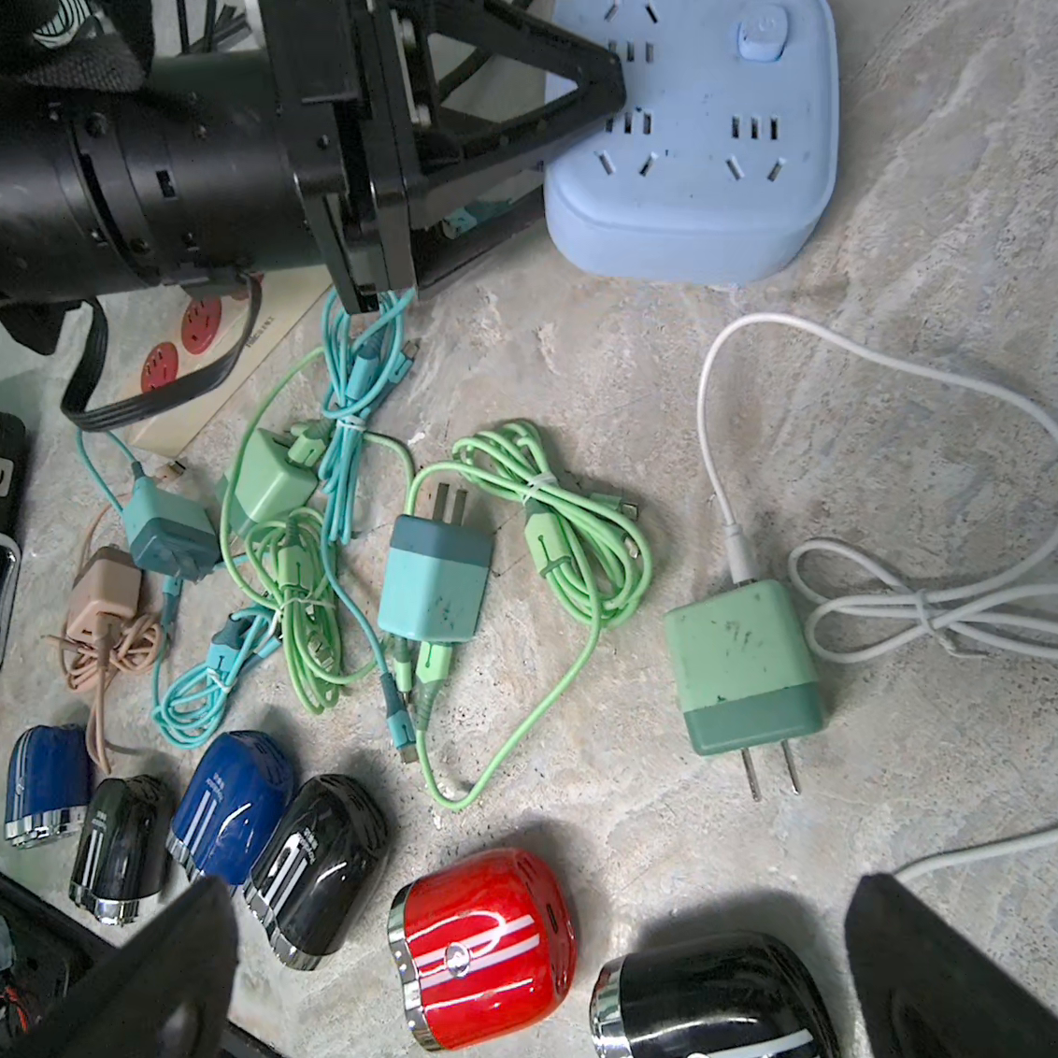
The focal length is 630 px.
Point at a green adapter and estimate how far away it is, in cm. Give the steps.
Pixel: (748, 683)
Edges: (677, 683), (808, 650)
Span in pixels = sqrt((808 - 677)^2 + (683 - 650)^2) = 135 px
Actual span: about 4.2 cm
Distance from the camera = focal length * actual span / span in pixels = 630 * 4.2 / 135 = 19.6 cm
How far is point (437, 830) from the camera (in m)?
0.279
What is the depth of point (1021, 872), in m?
0.181
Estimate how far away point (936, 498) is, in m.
0.206
